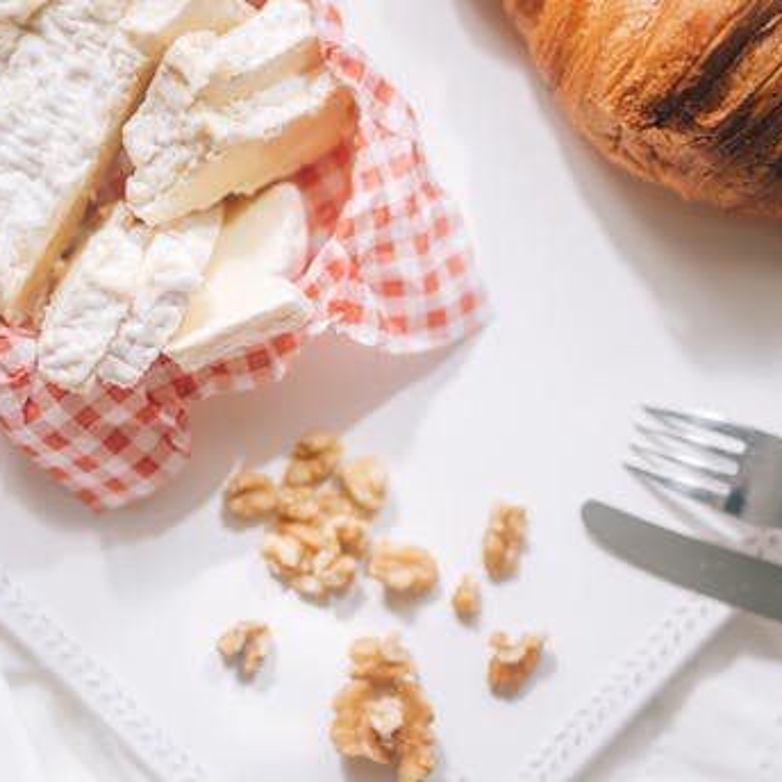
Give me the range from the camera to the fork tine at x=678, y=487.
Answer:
53.7 cm.
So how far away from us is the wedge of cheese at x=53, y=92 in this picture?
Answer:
50.8 cm.
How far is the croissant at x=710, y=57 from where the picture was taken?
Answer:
50.1 cm.
